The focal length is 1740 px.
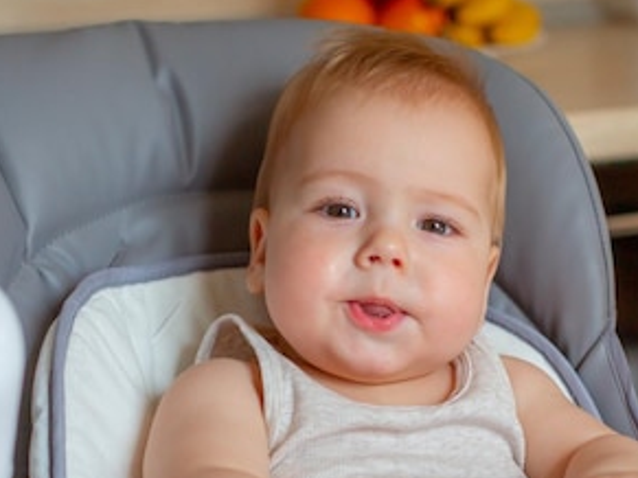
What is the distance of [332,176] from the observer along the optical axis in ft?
3.94

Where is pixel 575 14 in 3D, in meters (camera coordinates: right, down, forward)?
(0.37, -0.32, 2.48)

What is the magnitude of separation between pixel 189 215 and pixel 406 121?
8.5 inches

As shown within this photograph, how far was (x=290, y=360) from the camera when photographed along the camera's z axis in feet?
4.10

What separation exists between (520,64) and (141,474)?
1052 mm

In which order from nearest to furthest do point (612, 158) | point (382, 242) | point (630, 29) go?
point (382, 242), point (612, 158), point (630, 29)

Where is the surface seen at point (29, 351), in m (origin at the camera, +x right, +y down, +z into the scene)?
(-0.21, 0.08, 1.26)

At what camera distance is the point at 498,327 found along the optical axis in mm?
1337

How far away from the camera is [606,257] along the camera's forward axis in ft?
4.35

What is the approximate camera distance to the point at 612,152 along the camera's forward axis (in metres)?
1.82

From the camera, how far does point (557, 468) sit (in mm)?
1204

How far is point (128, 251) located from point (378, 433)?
25cm

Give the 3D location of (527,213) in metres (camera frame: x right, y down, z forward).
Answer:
(0.16, -0.02, 1.33)

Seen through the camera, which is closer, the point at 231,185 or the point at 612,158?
the point at 231,185

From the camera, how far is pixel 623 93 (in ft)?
6.29

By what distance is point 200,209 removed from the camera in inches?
53.0

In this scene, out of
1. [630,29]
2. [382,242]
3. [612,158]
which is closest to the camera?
[382,242]

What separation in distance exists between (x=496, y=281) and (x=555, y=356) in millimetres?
88

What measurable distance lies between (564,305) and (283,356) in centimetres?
23

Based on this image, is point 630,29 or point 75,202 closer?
point 75,202

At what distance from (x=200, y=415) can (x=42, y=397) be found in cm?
11

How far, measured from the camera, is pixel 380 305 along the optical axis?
1.18m

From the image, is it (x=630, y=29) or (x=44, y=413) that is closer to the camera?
(x=44, y=413)
